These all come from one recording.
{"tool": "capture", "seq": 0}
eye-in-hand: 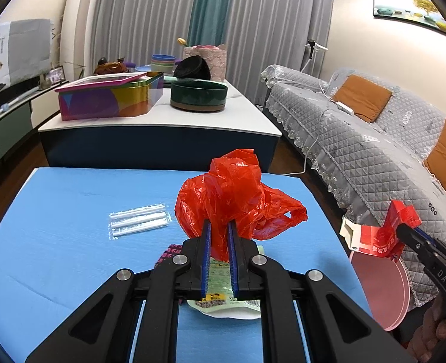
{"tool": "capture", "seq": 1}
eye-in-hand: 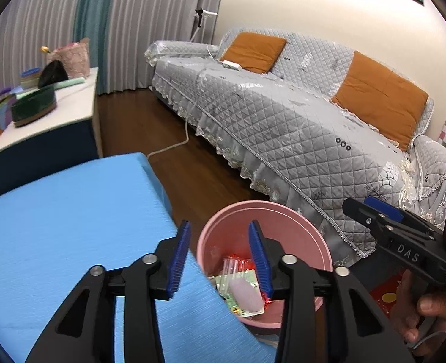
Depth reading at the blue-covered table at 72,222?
20.3 cm

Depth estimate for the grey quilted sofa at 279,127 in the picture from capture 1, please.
54.9 cm

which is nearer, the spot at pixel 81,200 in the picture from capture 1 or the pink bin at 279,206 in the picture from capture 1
the spot at pixel 81,200 in the picture from capture 1

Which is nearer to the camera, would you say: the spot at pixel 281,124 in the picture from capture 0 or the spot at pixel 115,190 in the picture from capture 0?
the spot at pixel 115,190 in the picture from capture 0

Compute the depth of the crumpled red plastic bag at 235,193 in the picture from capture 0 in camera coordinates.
11.0 cm

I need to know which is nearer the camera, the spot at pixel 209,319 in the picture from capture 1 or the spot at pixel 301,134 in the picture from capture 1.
the spot at pixel 209,319 in the picture from capture 1

